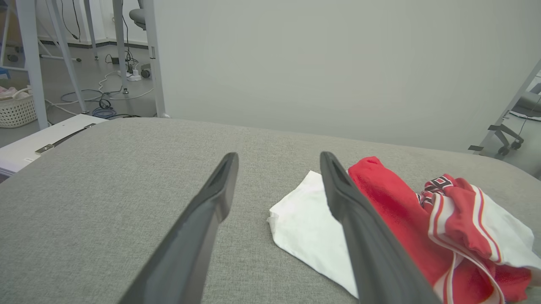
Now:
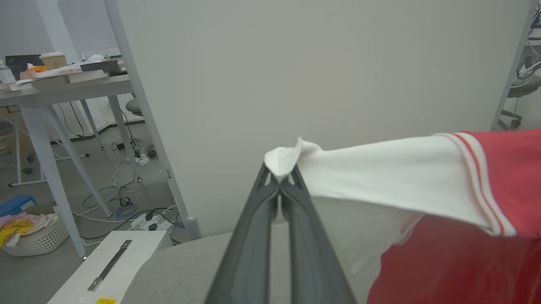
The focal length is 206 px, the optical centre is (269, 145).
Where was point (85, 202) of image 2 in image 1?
[64, 96]
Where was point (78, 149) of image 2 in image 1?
[73, 54]
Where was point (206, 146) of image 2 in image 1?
[201, 27]
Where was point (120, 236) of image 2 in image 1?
[87, 119]
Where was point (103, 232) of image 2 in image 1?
hidden
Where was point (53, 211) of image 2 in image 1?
[25, 87]
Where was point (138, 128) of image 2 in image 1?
[138, 51]
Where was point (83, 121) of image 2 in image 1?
[82, 24]
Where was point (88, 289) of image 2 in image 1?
[36, 151]
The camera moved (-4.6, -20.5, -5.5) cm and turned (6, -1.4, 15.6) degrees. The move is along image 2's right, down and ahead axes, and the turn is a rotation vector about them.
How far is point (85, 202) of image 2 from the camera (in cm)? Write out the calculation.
In image 1: (64, 96)
Lens distortion: too large to triangulate
Depth: about 133.2 cm
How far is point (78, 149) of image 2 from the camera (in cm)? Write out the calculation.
In image 1: (73, 54)
Lens distortion: too large to triangulate
Depth: about 220.7 cm
